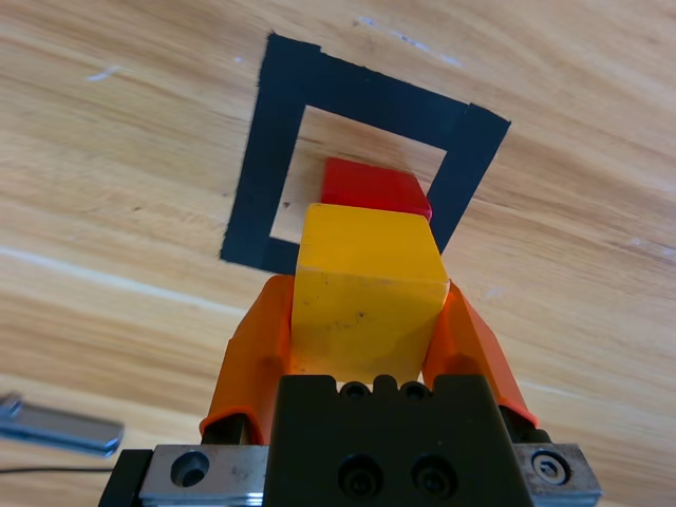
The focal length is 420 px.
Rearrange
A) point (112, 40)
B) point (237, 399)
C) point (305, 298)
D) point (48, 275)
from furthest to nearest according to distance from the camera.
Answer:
point (48, 275) → point (112, 40) → point (305, 298) → point (237, 399)

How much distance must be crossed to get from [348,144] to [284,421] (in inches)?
5.07

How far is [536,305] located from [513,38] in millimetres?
130

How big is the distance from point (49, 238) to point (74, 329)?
2.21 inches

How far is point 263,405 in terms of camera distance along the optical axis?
0.095m

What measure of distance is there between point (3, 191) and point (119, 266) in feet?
0.190

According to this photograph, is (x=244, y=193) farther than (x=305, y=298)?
Yes

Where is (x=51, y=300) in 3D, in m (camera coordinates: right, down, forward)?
(-0.150, 0.020, 0.215)

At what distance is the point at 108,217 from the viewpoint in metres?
0.191

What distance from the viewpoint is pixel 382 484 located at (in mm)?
64

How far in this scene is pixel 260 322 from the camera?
118mm

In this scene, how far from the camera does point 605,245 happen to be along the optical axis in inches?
7.85

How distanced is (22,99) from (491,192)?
0.200m

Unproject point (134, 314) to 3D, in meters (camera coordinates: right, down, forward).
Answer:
(-0.108, 0.028, 0.220)

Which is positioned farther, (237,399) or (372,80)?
(372,80)

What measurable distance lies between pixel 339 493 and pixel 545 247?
0.175m

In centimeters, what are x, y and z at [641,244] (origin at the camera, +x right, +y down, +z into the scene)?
(14.8, -0.9, 19.9)

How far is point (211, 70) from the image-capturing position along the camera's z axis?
6.30 inches

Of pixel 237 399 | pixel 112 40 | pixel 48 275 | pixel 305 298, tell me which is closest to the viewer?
pixel 237 399

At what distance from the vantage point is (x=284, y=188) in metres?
0.185

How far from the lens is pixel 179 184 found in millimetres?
183

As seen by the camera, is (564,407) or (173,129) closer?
(173,129)

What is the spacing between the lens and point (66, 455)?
28.1 centimetres
